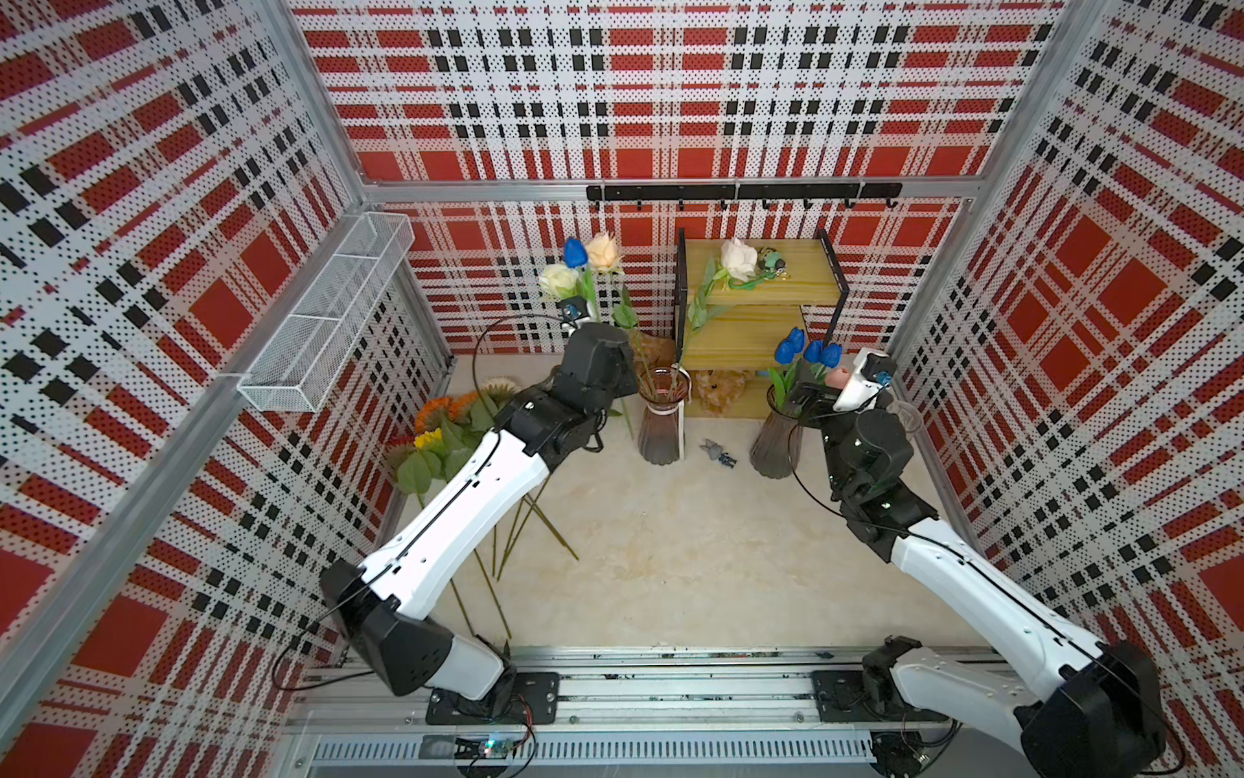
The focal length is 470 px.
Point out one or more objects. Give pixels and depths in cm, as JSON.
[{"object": "black hook rail", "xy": [850, 192], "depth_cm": 90.8}, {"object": "green toy with lanyard", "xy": [770, 265], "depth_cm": 89.5}, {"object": "small yellow daisy", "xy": [417, 443], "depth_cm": 100.8}, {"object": "circuit board on rail", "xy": [467, 748], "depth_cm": 73.3}, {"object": "red daisy flower", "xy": [396, 448], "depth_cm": 100.8}]
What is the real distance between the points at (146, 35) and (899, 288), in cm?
131.9
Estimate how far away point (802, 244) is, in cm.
101.9
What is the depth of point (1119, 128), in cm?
67.6
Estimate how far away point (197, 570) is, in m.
0.596
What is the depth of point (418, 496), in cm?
97.8
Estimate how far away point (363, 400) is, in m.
0.947
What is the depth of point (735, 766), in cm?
69.6
